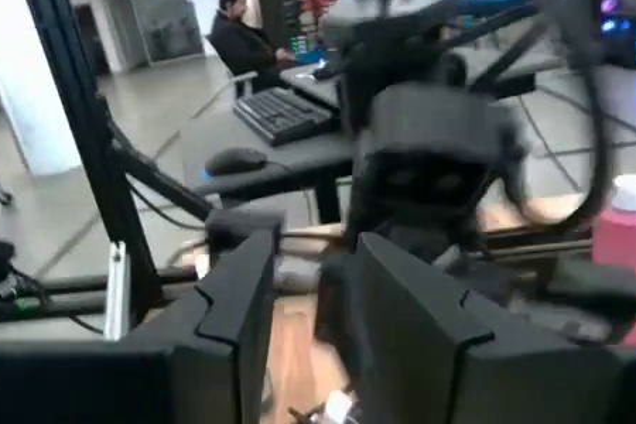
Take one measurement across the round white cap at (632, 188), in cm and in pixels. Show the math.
Actual size ~ 3.1 cm
Endpoints: (632, 174), (632, 211)
Size in the image = 211 - 174 = 37 px
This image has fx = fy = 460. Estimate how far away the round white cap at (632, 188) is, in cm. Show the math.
Distance = focal length * actual size / size in the image = 460 * 3.1 / 37 = 38.5 cm
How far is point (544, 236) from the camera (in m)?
0.580
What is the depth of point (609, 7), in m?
4.099
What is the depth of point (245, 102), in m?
1.314
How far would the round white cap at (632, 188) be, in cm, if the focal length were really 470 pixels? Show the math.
Distance = focal length * actual size / size in the image = 470 * 3.1 / 37 = 39.4 cm
